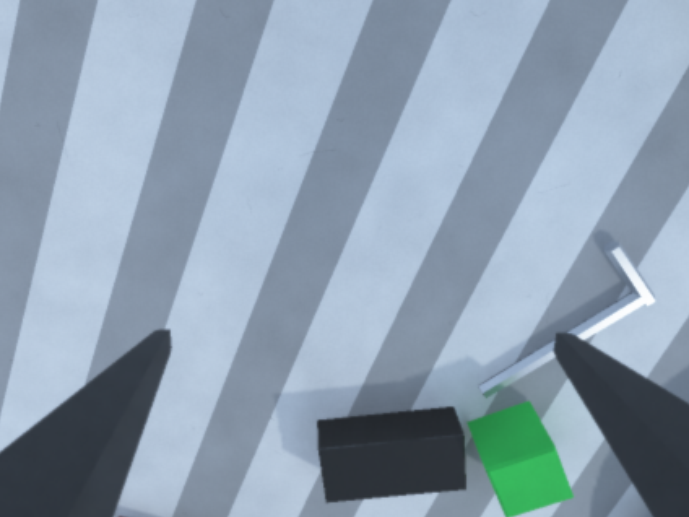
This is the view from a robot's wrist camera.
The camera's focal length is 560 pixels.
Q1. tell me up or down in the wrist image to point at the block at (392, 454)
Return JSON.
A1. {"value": "down"}

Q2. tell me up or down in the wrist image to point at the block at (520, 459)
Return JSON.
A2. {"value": "down"}

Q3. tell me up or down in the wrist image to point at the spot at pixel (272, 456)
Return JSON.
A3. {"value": "down"}

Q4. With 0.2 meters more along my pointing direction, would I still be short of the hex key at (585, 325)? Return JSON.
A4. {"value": false}

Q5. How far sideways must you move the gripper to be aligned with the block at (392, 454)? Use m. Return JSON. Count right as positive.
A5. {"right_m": 0.024}

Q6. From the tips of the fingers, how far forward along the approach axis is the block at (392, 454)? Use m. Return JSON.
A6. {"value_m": 0.090}

